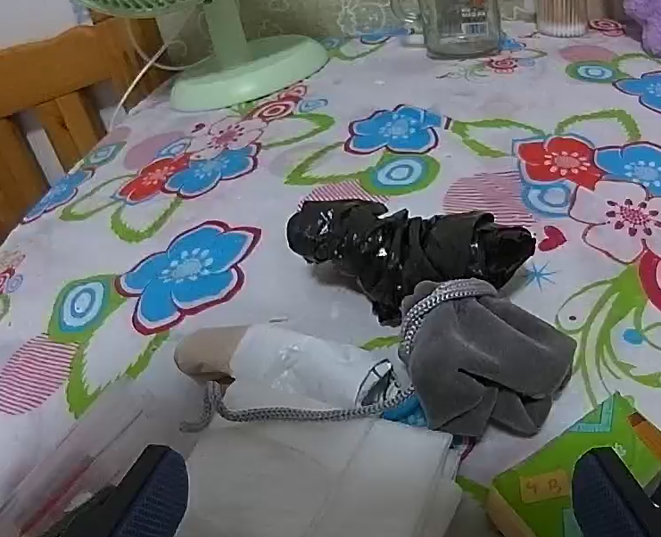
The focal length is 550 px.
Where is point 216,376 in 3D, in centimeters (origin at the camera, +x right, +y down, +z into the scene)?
(-4.8, 4.4, 22.2)

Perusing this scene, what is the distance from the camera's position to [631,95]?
361 millimetres

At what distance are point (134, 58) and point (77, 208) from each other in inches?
12.57

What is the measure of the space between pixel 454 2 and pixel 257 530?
1.476 ft

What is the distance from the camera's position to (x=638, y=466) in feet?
0.420

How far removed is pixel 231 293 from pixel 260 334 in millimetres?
62

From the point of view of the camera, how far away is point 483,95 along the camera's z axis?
1.313 ft

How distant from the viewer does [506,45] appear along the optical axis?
0.490 metres

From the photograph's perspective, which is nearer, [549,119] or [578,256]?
[578,256]

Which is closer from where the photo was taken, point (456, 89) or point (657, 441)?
point (657, 441)

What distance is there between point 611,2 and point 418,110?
0.340m

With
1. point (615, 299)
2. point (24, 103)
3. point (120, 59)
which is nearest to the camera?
point (615, 299)

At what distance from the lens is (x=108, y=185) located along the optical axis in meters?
0.431

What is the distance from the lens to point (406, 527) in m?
0.137

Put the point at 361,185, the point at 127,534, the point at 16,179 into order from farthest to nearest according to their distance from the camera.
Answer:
the point at 16,179
the point at 361,185
the point at 127,534

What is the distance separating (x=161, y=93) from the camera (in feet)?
1.998

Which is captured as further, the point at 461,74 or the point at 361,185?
the point at 461,74

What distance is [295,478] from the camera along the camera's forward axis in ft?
0.507

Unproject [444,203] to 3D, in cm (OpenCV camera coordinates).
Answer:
(6.2, -3.6, 29.4)

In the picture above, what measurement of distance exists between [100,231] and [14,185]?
1.966 feet

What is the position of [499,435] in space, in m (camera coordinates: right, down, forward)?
(0.058, 0.057, 0.177)

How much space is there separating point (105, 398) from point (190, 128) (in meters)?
0.340

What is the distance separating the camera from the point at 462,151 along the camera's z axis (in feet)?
1.101
